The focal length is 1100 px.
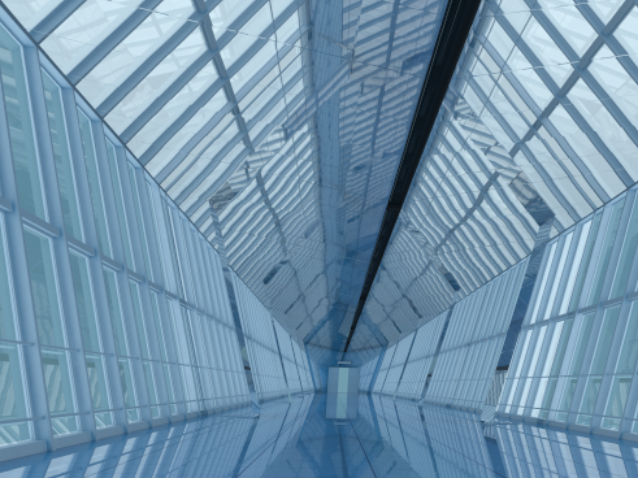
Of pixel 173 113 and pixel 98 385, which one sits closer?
pixel 173 113

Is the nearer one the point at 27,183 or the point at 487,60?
the point at 487,60

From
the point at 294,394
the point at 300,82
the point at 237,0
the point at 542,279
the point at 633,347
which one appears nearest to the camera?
the point at 237,0

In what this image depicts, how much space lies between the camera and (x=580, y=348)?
1450 inches

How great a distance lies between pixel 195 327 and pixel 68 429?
312 cm

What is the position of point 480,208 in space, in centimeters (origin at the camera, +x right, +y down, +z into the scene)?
(305, -58, 2102)

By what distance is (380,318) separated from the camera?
56.3 metres

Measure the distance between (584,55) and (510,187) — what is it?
8365 millimetres

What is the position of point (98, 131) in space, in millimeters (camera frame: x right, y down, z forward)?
(-3414, -1714, 17701)

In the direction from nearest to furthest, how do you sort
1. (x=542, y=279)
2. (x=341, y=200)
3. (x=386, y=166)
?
1. (x=386, y=166)
2. (x=341, y=200)
3. (x=542, y=279)

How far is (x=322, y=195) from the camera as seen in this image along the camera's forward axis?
64.9 ft

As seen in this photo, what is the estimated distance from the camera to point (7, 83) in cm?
3046

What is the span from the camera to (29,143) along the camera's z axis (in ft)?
94.6

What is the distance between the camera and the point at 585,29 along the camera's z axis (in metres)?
9.71

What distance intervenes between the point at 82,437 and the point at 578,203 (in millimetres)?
12821

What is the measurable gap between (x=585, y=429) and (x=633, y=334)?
13711mm

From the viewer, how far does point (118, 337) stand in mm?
27603

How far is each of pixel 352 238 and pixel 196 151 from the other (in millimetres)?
6810

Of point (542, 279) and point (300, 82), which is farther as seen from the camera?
point (542, 279)

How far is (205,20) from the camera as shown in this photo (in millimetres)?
10835

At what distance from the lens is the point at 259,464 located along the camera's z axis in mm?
9981

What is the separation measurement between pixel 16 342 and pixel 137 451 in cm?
162

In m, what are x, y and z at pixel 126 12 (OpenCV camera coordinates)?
(-1.96, -2.31, 11.30)
